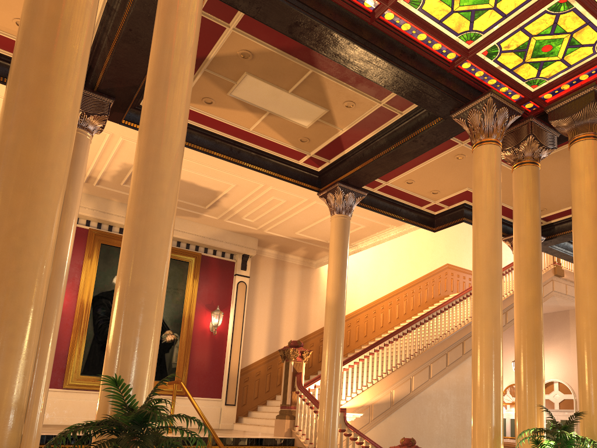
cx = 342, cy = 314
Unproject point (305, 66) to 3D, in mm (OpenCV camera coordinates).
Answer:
(-457, -3085, 6306)

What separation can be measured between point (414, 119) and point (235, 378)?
25.2ft

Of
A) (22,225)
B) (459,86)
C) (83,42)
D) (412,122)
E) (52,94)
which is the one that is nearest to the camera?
(22,225)

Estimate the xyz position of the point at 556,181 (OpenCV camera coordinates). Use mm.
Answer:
(3856, -2365, 9040)

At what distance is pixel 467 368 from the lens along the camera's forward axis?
12328mm

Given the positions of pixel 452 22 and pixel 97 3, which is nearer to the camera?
pixel 97 3

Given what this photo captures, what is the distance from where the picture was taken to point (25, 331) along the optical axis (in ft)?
8.03

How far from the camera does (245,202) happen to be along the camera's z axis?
10.8 m

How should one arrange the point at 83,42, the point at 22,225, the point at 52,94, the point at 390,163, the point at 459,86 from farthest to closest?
the point at 390,163 → the point at 459,86 → the point at 83,42 → the point at 52,94 → the point at 22,225

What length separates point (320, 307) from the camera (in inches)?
575

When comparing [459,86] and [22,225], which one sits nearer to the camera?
[22,225]

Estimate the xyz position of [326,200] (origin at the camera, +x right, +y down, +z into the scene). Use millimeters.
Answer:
(-248, -2040, 9075)

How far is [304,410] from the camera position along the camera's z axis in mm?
8948

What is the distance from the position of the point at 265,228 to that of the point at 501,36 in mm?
7592

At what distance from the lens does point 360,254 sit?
51.7 feet

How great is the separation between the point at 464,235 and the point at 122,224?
1223 cm

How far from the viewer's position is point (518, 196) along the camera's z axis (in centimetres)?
676

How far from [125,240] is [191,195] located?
7.33 metres

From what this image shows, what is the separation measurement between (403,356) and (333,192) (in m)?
4.08

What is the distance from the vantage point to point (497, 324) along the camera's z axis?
19.2ft

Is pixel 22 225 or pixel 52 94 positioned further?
pixel 52 94

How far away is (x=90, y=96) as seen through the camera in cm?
650

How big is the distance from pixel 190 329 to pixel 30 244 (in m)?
9.76
